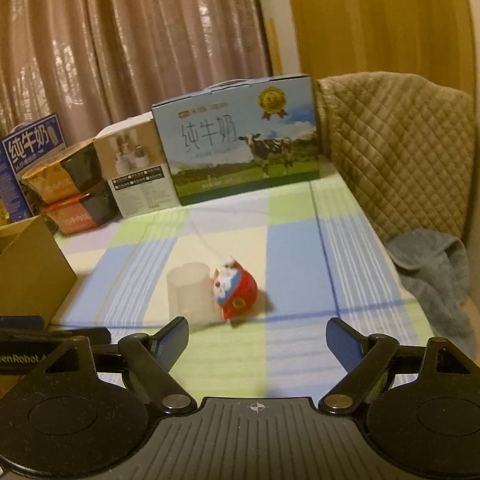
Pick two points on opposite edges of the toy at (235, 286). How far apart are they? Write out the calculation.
True size ~ 4.4 cm
Edges: (214, 297), (253, 277)
Apparent size = sqrt((253 - 214)**2 + (297 - 277)**2) = 44 px
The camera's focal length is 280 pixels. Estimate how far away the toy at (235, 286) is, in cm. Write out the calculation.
Depth = focal length * true size / apparent size = 280 * 4.4 / 44 = 28.0 cm
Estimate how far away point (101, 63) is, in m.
0.996
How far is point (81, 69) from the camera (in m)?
1.043
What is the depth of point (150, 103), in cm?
122.5
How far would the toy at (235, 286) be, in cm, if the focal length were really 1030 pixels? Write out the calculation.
Depth = focal length * true size / apparent size = 1030 * 4.4 / 44 = 103.0 cm
